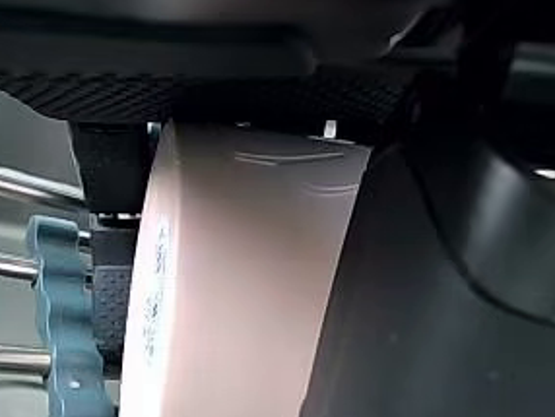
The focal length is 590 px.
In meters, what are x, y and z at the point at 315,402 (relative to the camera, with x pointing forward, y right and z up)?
(0.072, 0.005, -0.024)

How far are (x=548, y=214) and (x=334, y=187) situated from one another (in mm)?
45

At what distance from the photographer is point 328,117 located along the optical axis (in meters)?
0.095

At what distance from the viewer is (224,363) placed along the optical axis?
0.266 feet

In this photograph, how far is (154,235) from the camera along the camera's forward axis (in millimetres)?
103

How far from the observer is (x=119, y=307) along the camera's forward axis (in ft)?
0.471

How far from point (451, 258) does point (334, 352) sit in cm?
2.2

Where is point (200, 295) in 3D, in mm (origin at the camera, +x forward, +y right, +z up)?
(82, -11, -13)

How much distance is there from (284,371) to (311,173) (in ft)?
0.099

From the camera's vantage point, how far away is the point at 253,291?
0.083 meters

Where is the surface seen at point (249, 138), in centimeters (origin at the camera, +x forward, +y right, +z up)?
(9.6, -0.5, 1.1)

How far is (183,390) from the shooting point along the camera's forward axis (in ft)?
0.265

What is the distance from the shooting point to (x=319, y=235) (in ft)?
0.279

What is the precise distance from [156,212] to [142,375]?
0.093 feet

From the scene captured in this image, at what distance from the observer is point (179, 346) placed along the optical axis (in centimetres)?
8.1

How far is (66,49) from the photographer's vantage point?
2.32 inches

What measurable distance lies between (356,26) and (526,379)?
0.035 metres
